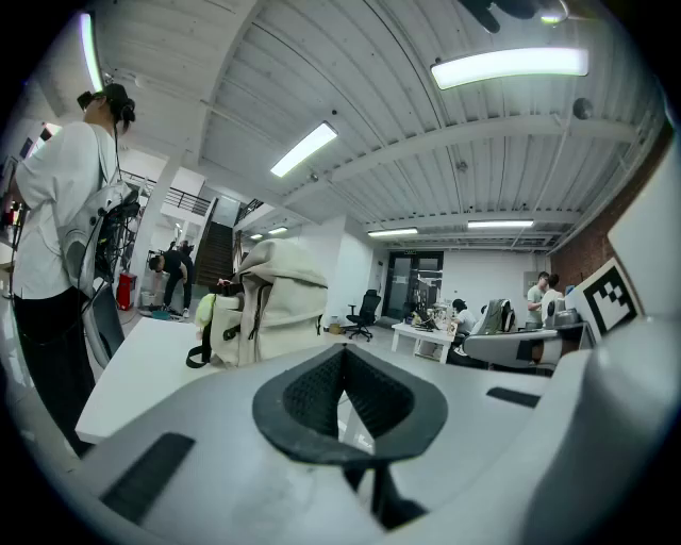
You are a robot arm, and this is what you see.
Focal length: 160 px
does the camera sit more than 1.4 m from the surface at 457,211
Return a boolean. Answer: True
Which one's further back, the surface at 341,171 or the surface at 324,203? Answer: The surface at 324,203.
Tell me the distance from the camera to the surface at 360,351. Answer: 0.09 m.
